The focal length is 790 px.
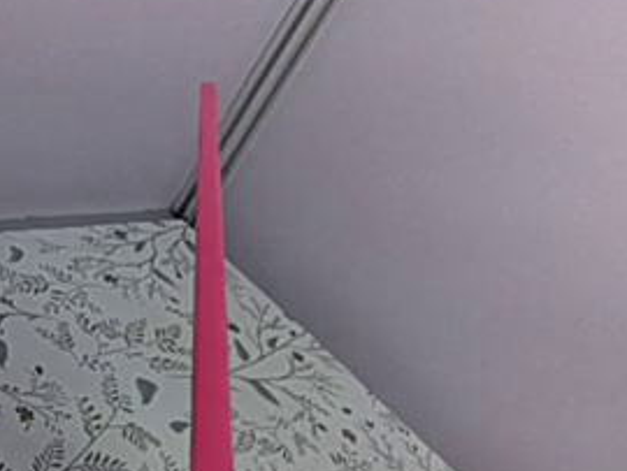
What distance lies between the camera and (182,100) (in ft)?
2.655

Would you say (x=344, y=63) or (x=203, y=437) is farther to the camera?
(x=344, y=63)

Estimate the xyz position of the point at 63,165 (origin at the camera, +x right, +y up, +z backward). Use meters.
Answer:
(-0.234, 0.069, -0.722)

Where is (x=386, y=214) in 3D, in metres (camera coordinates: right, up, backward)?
(0.078, 0.023, -0.849)

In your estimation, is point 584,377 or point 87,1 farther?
point 584,377

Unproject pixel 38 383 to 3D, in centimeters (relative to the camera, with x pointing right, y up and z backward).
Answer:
(-18.8, -10.0, -51.2)

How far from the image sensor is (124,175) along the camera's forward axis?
2.653ft

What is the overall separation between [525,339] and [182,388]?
366 mm

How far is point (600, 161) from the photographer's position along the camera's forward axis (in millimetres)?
745

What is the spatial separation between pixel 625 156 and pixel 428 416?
1.119 feet

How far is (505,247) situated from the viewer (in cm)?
79.2

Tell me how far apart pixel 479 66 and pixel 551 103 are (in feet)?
0.276

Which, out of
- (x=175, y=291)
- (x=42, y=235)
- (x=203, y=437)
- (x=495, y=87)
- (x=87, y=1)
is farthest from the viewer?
(x=495, y=87)

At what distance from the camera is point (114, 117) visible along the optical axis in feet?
2.416

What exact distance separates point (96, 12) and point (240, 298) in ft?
1.060

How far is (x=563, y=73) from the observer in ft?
2.494

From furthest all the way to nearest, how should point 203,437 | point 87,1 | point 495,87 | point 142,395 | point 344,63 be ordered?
point 344,63 > point 495,87 > point 87,1 > point 142,395 > point 203,437

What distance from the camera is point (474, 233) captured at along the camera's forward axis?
0.806 metres

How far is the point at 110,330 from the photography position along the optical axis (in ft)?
2.031

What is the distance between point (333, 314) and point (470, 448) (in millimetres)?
212

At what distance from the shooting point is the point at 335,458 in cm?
65.0

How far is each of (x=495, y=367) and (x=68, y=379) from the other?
449 millimetres

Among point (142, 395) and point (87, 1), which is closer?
point (142, 395)
